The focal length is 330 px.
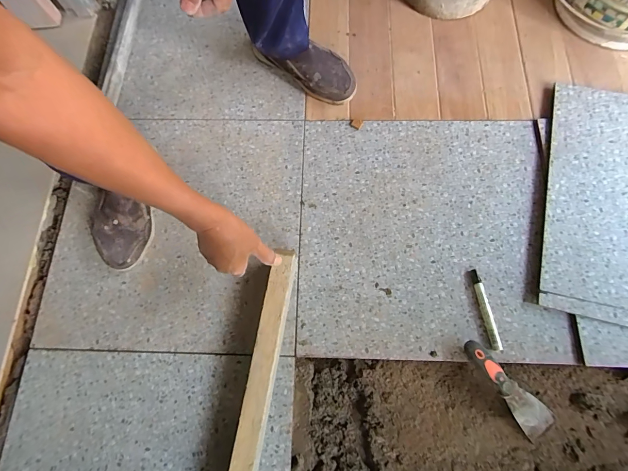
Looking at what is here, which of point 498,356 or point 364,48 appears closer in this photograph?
point 498,356

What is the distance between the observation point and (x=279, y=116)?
73.8 cm

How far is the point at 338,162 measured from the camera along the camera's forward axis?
2.301 ft

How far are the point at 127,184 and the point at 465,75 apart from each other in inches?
29.23

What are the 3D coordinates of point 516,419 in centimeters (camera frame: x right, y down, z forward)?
(35.3, 32.0, 57.6)

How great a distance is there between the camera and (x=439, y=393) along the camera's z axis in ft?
1.978

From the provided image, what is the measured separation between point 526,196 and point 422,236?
0.231 meters

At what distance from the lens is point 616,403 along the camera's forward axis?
595mm

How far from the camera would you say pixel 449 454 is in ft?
1.882

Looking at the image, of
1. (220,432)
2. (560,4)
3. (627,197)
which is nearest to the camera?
(220,432)

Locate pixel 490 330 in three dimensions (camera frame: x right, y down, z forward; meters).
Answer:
(0.316, 0.170, 0.592)

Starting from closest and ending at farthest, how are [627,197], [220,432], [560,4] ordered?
1. [220,432]
2. [627,197]
3. [560,4]

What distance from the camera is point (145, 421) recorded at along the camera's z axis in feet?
1.868

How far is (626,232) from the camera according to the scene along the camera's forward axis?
628 mm

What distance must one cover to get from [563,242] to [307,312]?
0.498 meters

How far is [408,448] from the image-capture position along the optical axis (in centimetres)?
57.5

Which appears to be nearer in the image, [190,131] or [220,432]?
[220,432]

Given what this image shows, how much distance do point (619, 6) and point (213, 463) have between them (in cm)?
117.5

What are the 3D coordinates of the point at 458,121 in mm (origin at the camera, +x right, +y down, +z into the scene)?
(312, -248, 716)

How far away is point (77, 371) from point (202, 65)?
2.284ft

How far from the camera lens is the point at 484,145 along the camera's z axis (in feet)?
2.297

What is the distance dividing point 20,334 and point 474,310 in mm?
849

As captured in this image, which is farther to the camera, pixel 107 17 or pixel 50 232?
pixel 107 17
